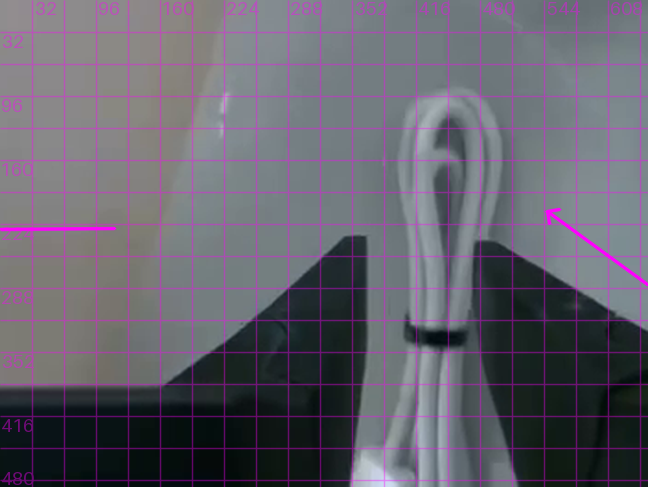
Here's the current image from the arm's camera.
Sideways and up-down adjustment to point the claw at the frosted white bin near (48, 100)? You'd go 0.084 metres left and 0.021 metres up.
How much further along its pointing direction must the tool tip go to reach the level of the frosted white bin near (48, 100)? Around 0.037 metres to go.
